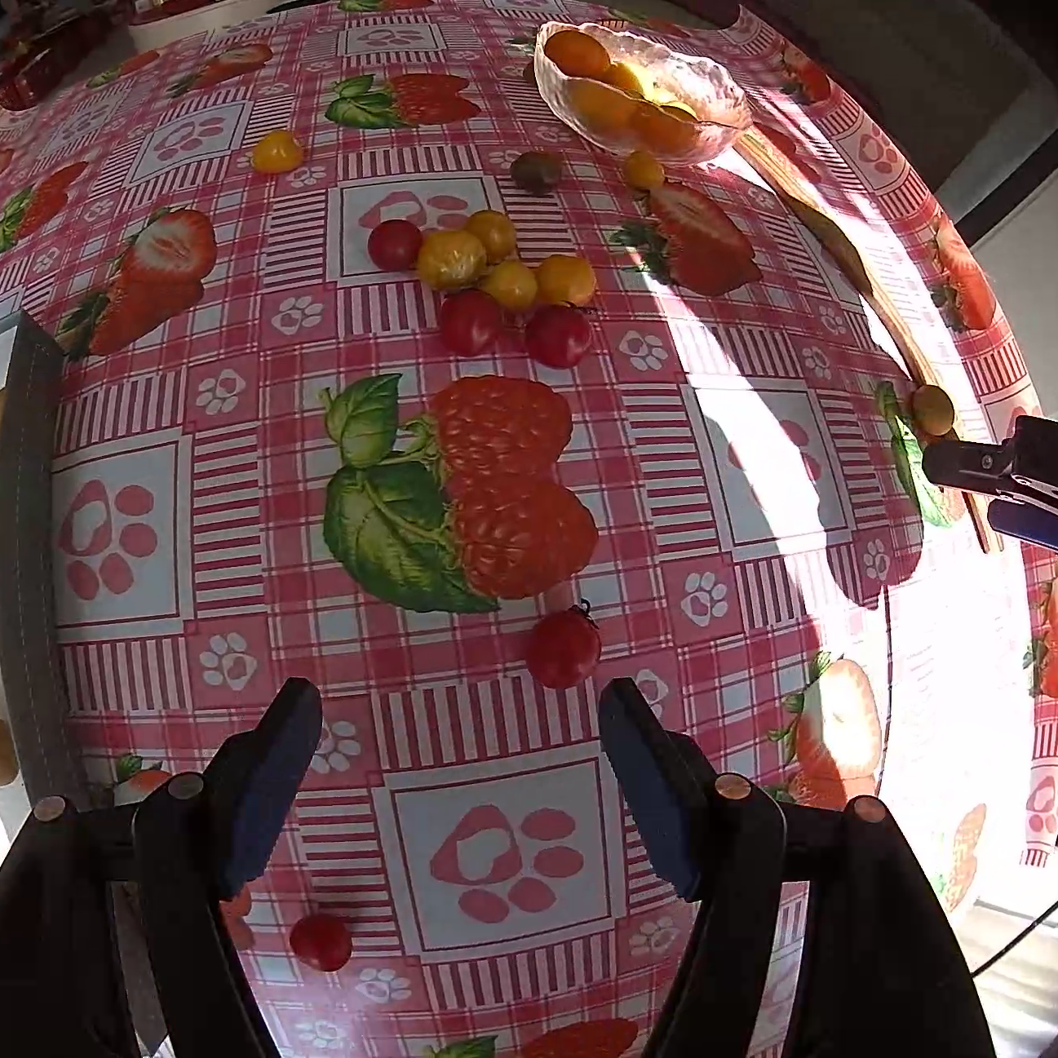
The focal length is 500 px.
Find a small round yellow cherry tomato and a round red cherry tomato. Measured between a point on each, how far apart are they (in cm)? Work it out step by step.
Small round yellow cherry tomato: pixel (280, 153), depth ≈ 16.8 cm
Round red cherry tomato: pixel (565, 639), depth ≈ 13.7 cm
Difference across the image ≈ 23.8 cm
Depth difference = 16.8 - 13.7 = 3.1 cm
Straight-line distance = √(difference across the image² + depth difference²) = √(23.8² + 3.1²) = 24.0 cm
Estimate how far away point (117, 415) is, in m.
0.154
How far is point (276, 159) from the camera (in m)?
0.170
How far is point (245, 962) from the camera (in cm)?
12.3
